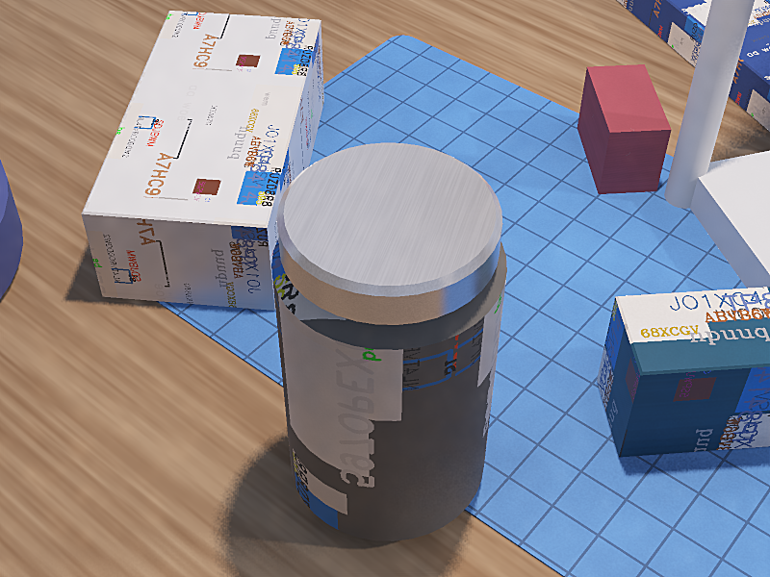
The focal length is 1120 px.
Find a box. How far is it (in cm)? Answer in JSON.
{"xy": [207, 161], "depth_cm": 44.3}
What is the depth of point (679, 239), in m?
0.48
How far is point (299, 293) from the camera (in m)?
0.31
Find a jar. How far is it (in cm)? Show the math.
Pixel: (388, 336)
Endpoints: (280, 352), (500, 331)
Size in the image = √((500 − 280)² + (352 − 331)²) = 221 px
Actual size ≈ 6.5 cm
Distance from the camera = focal length × actual size / size in the image = 1120 × 6.5 / 221 = 32.9 cm
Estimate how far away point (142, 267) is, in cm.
44.1
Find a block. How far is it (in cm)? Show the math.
Pixel: (623, 129)
Endpoints: (621, 66), (627, 193)
Size in the image = √((627 − 621)² + (193 − 66)²) = 127 px
Actual size ≈ 5.9 cm
Distance from the camera = focal length × actual size / size in the image = 1120 × 5.9 / 127 = 52.0 cm
